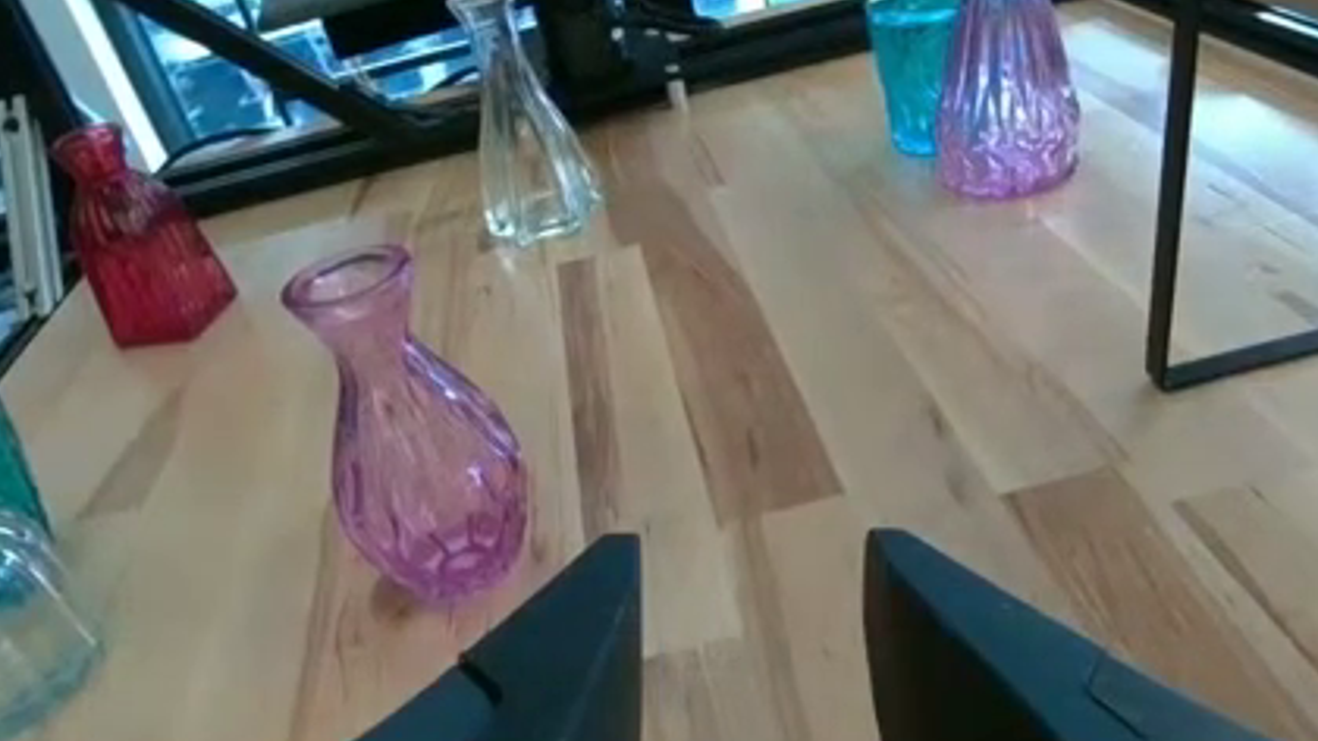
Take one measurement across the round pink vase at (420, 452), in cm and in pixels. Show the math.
Physical span ≈ 11.3 cm
Opposite edges: (370, 250), (459, 603)
Apparent span = √((459 - 370)² + (603 - 250)²) = 364 px
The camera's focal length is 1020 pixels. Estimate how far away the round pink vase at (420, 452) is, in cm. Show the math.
Depth = focal length × physical span / apparent span = 1020 × 11.3 / 364 = 31.7 cm
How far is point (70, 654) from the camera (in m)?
0.337
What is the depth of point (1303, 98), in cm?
50.8
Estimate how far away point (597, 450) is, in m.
0.388
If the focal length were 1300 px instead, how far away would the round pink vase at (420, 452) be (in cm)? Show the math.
Depth = focal length × physical span / apparent span = 1300 × 11.3 / 364 = 40.4 cm
